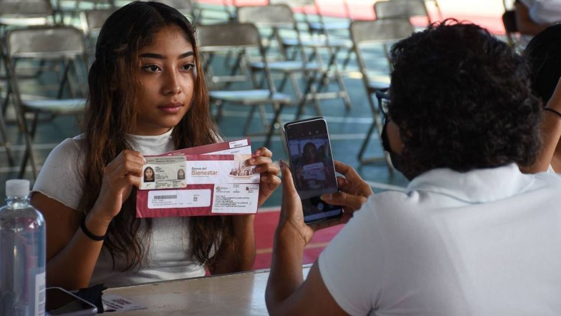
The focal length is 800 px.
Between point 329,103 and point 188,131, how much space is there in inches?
259

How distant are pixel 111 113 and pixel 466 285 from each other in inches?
42.6

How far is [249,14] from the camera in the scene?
7270mm

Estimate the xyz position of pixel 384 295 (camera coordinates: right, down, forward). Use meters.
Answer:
(0.16, 0.21, 1.21)

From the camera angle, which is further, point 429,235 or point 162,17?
point 162,17

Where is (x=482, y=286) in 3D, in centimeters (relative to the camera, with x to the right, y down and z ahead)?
(30, 19, 120)

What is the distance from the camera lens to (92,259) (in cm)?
182

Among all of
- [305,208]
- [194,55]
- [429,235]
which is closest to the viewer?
[429,235]

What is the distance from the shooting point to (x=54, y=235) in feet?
6.18

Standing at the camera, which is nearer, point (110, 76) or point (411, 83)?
point (411, 83)

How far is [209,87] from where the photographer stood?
6949mm

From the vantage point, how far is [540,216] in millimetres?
1269

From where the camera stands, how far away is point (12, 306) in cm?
140

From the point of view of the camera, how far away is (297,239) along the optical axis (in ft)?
5.08

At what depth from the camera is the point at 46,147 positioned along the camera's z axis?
6281 millimetres

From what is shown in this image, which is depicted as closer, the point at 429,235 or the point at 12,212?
the point at 429,235

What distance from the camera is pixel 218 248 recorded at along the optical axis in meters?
2.09

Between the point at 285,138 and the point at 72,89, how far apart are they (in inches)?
242

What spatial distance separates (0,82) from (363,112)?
3.87m

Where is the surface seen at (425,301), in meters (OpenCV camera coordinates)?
(0.21, 0.21, 1.19)

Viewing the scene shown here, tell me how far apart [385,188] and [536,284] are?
4268 millimetres

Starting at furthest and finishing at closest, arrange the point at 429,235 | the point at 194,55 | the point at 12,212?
the point at 194,55 > the point at 12,212 > the point at 429,235

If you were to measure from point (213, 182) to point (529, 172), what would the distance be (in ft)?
2.53
